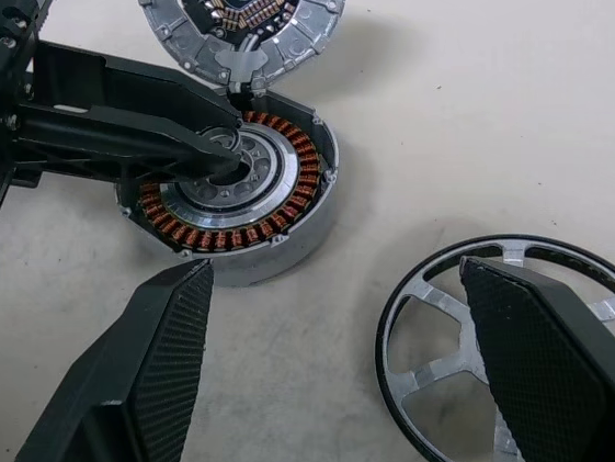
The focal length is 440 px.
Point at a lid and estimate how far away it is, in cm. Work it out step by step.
Location: (238, 21)
Endpoints: (151, 26), (334, 26)
Span in the image = 334 - 151 = 183 px
Actual span ≈ 8.3 cm
Depth = focal length · actual span / span in the image = 440 · 8.3 / 183 = 20.0 cm
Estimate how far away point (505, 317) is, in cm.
8.5
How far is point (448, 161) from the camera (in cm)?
20.8
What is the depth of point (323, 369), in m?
0.158
